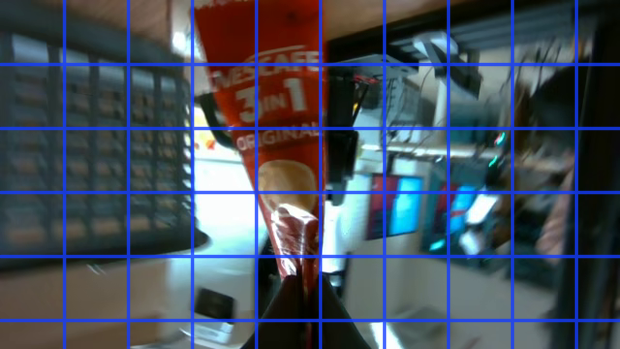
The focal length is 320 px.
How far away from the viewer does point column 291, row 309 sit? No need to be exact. Roughly 71 mm.
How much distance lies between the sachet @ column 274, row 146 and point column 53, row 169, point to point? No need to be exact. I get 350 mm.
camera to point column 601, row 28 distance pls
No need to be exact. Its depth is about 194 mm.
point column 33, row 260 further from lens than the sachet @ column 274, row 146 Yes.
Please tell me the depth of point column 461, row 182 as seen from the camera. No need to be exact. About 2222 mm from the camera.
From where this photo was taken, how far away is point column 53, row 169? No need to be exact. Roughly 325 mm.
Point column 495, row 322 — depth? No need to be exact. About 2698 mm from the camera.
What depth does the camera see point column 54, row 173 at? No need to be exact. 326 mm from the camera.
